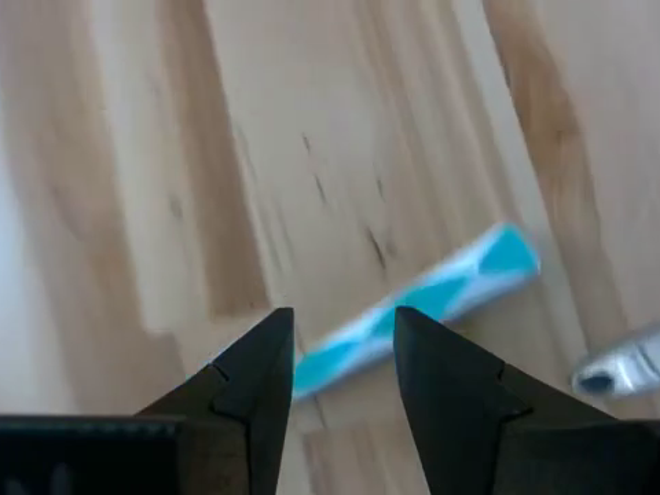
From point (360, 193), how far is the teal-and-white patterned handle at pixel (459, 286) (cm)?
Estimated: 4.2 cm.
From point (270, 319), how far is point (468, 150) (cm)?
Estimated: 8.4 cm.
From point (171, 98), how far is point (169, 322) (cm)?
Estimated: 7.8 cm.
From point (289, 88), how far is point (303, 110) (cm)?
Estimated: 0.9 cm.
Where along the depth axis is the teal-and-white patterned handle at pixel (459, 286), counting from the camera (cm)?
That's 12.6 cm.
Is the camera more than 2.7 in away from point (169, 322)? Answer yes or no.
yes
